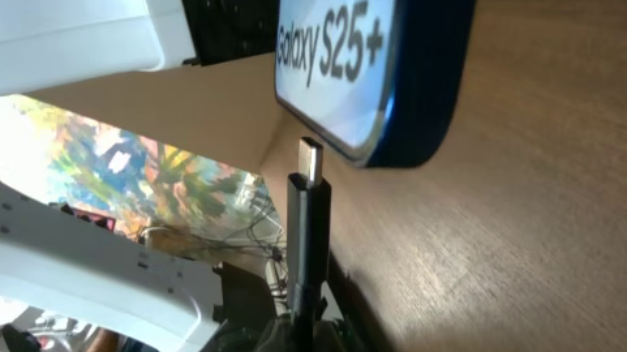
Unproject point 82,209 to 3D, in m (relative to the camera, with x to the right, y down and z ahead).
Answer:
(-1.420, 0.204, 2.569)

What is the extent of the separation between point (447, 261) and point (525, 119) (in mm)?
129

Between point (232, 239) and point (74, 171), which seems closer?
point (74, 171)

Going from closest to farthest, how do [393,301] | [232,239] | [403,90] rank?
[403,90] → [393,301] → [232,239]

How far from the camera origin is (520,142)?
0.326 meters

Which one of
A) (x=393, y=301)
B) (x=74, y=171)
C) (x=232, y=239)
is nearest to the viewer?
(x=393, y=301)

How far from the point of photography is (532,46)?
346mm

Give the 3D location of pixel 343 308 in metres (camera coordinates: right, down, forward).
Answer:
(0.033, 0.144, 0.459)

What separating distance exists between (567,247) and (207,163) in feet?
8.128

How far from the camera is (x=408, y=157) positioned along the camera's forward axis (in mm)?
46

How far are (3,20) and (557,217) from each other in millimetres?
333

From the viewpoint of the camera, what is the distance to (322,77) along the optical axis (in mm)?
65

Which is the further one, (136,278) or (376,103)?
(136,278)

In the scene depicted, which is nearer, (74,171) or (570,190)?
(570,190)

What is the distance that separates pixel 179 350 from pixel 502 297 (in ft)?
0.788

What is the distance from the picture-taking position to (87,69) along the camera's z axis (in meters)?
0.211

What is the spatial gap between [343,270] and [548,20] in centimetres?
31.7

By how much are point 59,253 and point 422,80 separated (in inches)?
11.51

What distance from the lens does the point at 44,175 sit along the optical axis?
2.442 meters

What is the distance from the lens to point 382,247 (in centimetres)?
43.8

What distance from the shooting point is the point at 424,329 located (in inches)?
13.85

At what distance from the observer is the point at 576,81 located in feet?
0.983

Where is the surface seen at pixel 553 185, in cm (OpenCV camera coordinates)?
(16.4, 0.7, 29.0)
